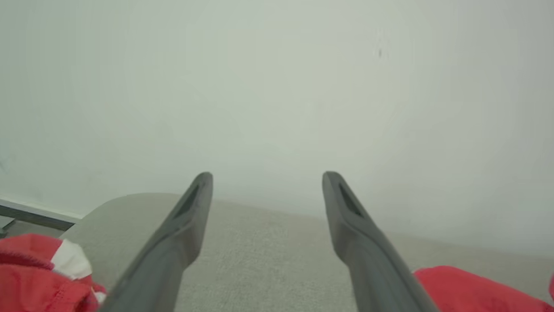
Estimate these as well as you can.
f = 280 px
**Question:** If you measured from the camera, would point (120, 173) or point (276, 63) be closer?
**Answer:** point (276, 63)

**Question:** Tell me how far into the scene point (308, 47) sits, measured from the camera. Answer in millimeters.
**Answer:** 479

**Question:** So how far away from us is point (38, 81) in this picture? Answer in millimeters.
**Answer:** 526

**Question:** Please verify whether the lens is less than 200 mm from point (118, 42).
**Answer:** no

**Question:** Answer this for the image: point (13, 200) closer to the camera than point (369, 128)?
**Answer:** no

